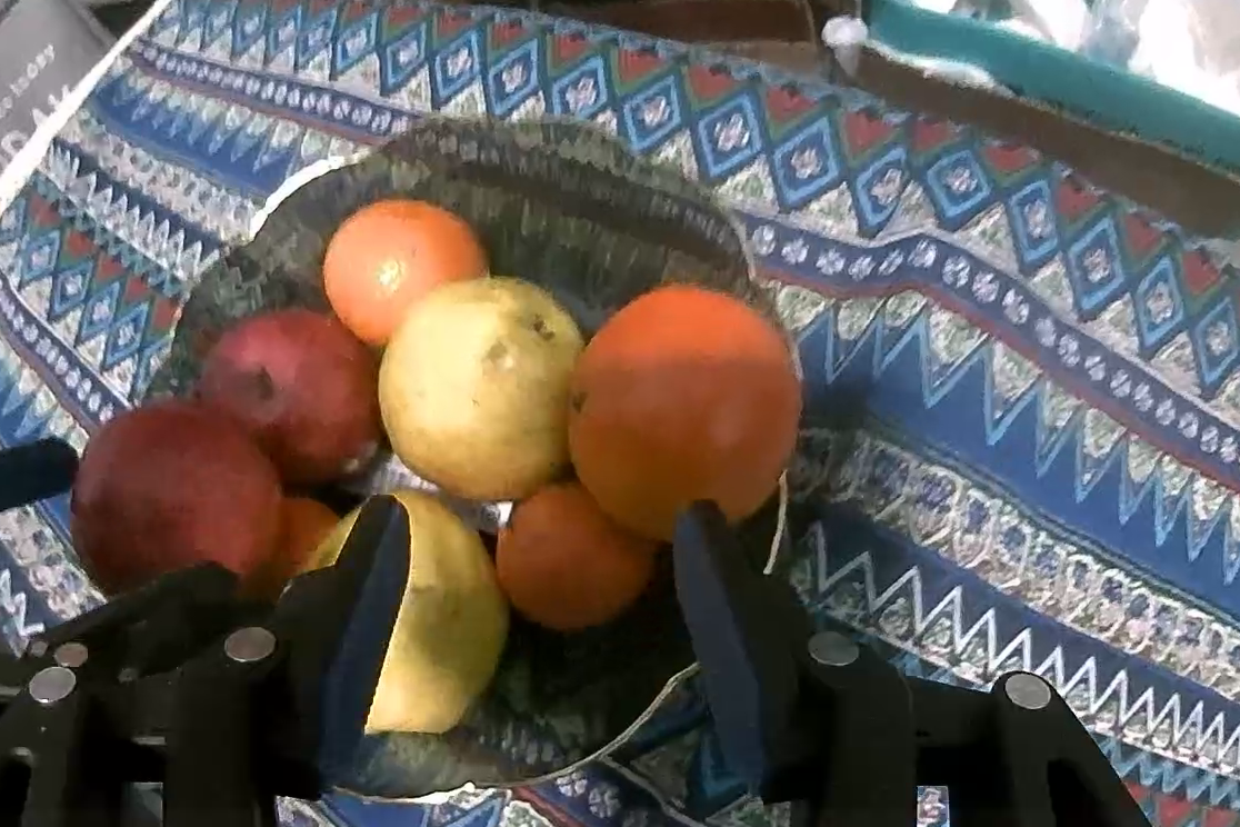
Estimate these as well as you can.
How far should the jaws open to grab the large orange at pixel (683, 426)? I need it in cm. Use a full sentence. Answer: The physical width of the large orange at pixel (683, 426) comes out to 5.8 cm.
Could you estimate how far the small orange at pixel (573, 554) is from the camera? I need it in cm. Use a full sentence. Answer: The range from the camera to the small orange at pixel (573, 554) is 18.8 cm.
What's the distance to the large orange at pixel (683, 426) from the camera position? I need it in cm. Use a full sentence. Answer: The picture puts the large orange at pixel (683, 426) at a depth of 15.8 cm.
